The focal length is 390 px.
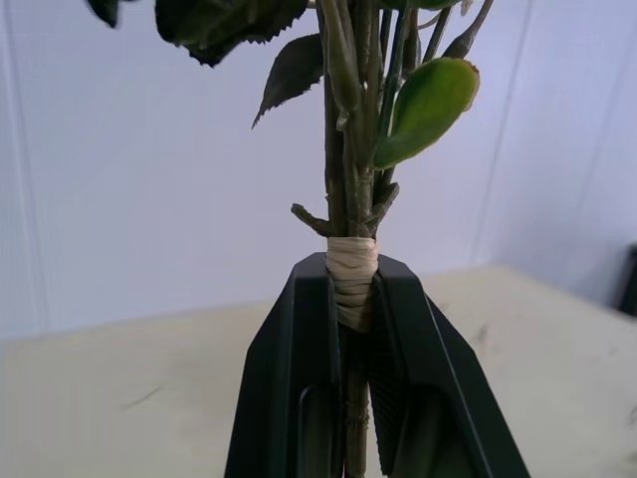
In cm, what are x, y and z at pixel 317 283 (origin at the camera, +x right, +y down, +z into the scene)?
(0.0, 0.8, 7.4)

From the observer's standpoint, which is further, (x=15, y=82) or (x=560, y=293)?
(x=560, y=293)

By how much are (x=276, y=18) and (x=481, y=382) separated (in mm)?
80

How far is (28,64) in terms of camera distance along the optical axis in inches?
15.49

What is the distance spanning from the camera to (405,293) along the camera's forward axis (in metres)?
0.074

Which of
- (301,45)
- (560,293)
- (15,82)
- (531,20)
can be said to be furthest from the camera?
(560,293)

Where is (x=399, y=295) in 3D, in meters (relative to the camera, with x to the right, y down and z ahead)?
(0.015, 0.010, 0.073)

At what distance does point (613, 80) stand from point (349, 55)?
99.1 centimetres

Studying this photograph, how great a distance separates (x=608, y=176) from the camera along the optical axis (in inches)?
34.89

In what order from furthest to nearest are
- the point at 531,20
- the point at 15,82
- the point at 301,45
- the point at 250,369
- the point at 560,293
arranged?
the point at 560,293
the point at 531,20
the point at 15,82
the point at 301,45
the point at 250,369

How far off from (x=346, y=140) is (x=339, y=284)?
0.029 meters

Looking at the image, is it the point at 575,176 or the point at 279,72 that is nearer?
the point at 279,72

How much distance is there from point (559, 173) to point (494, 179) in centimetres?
18.4

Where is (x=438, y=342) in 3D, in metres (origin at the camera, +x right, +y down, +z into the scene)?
(0.020, 0.017, 0.065)

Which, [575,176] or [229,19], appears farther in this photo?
[575,176]

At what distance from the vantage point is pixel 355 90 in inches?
2.98

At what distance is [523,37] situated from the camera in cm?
67.0

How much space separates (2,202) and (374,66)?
1.624 ft

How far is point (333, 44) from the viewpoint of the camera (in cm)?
7.3

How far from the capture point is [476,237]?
0.784 m

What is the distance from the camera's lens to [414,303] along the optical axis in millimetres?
71

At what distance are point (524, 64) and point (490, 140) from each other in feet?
0.471

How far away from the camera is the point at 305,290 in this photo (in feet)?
0.237
